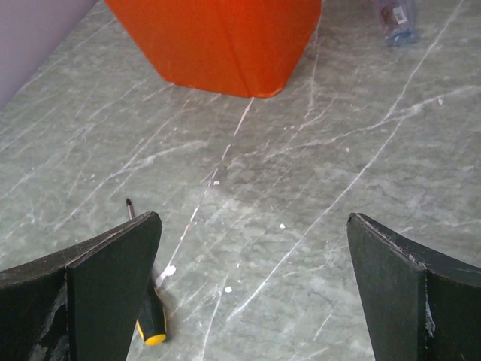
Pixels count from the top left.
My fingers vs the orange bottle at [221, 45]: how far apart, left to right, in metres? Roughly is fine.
0.05 metres left
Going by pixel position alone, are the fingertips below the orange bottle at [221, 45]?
yes
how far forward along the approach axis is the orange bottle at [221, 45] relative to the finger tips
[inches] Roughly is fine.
13 inches
